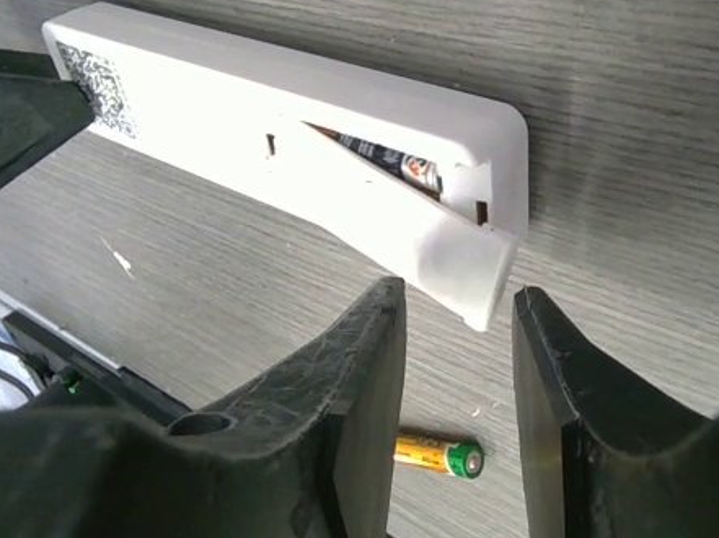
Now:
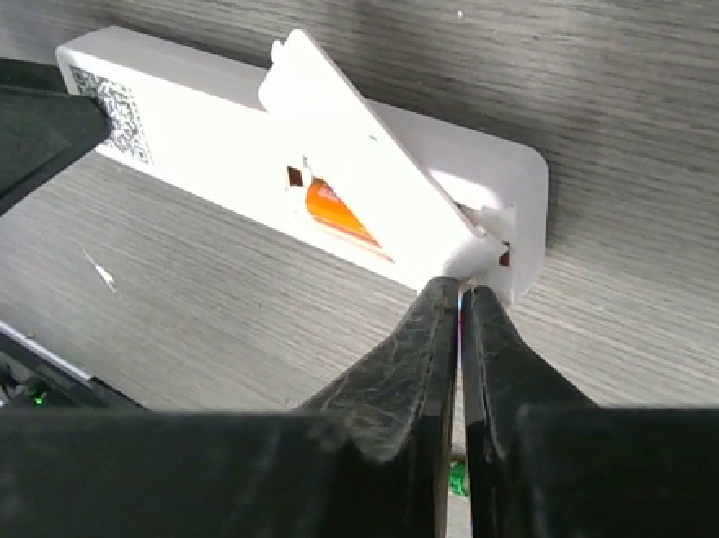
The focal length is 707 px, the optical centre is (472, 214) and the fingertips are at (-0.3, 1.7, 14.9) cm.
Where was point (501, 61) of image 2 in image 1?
[468, 9]
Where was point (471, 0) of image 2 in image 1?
out of view
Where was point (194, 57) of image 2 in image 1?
[175, 28]
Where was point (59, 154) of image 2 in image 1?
[43, 138]
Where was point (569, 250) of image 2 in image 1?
[552, 211]
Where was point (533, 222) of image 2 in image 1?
[513, 181]
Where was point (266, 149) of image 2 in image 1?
[245, 117]
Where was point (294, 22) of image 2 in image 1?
out of view
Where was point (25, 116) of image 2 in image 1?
[5, 101]
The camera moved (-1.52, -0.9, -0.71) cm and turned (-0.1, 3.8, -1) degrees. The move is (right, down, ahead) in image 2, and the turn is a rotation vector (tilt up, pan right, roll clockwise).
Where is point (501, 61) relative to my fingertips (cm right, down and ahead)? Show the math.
Same point in image 1: (468, 9)
Lens distortion: small
Without the rotation = (468, 9) rotated by (0.1, -3.8, 1) degrees = (425, 7)
Disparity in x = 425 - 501 = -76 px
Pixels from centre = 425 - 472 = -47 px
Depth = (focal length * move right - pixels from centre * move ahead) / disparity = (707 * (-1.52) - (-47) * (-0.71)) / (-76) = (-1074.64 - 33.37) / (-76) = -1108.01 / (-76) = 14.6 cm
Right of the camera = (x - centre x) * depth / focal length = (501 - 472) * 14.6 / 707 = 0.6 cm
Down from the camera = (y - centre y) * depth / focal length = (61 - 214) * 14.6 / 707 = -3.2 cm
Offset = (right, down, depth) - fingertips = (0.6, -3.2, 14.6) - (-0.3, 1.7, 14.9) = (0.9, -4.9, -0.3) cm
Between the fingers? no
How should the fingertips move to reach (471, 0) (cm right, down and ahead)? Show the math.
Same point in image 1: out of view, so can't triangulate
Depth by eye: about 14.2 cm
Right of the camera = (x - centre x) * depth / focal length = (471 - 472) * 14.2 / 707 = 0.0 cm
Down from the camera = (y - centre y) * depth / focal length = (0 - 214) * 14.2 / 707 = -4.3 cm
Offset = (right, down, depth) - fingertips = (0.0, -4.3, 14.2) - (-0.3, 1.7, 14.9) = (0.3, -6.0, -0.7) cm
Between the fingers? no
